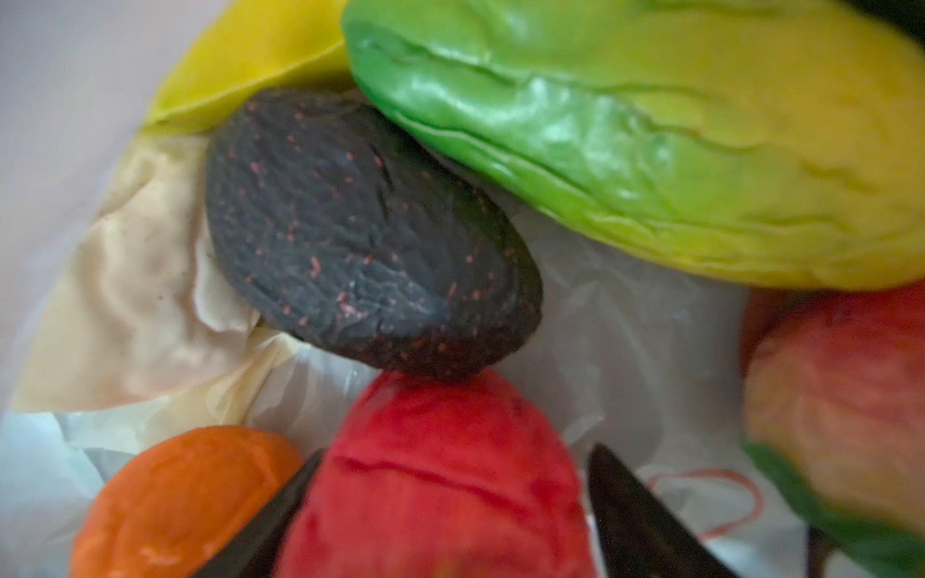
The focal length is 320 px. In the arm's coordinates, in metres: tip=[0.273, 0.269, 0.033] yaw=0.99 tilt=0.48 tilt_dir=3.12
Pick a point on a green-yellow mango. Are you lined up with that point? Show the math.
Green-yellow mango: at (651, 141)
Where the gripper would land: (468, 431)
Error right in the image ≈ 0.040 m
Error up in the image ≈ 0.074 m
Image right, in the arm's axes = (cos(yaw), sin(yaw)) = (cos(0.99), sin(0.99)) = (0.549, 0.836)
Image up, in the arm's axes = (-sin(yaw), cos(yaw)) = (-0.836, 0.549)
Move = error right × image right + error up × image up = 0.040 × (0.549, 0.836) + 0.074 × (-0.836, 0.549) = (-0.040, 0.074) m
Target = tip + move = (0.273, 0.269) + (-0.040, 0.074) = (0.233, 0.343) m
Distance to move = √((-0.040)² + 0.074²) = 0.084 m
Lined up (within 0.02 m)? 0.084 ≥ 0.02, so no
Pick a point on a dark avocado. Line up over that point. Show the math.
Dark avocado: at (350, 235)
Where the gripper would land: (468, 431)
Error right in the image ≈ -0.015 m
Error up in the image ≈ 0.062 m
Image right, in the arm's axes = (cos(yaw), sin(yaw)) = (cos(0.99), sin(0.99)) = (0.549, 0.836)
Image up, in the arm's axes = (-sin(yaw), cos(yaw)) = (-0.836, 0.549)
Move = error right × image right + error up × image up = -0.015 × (0.549, 0.836) + 0.062 × (-0.836, 0.549) = (-0.060, 0.021) m
Target = tip + move = (0.273, 0.269) + (-0.060, 0.021) = (0.213, 0.290) m
Distance to move = √((-0.060)² + 0.021²) = 0.064 m
Lined up before the move (within 0.02 m)? 0.064 ≥ 0.02, so no
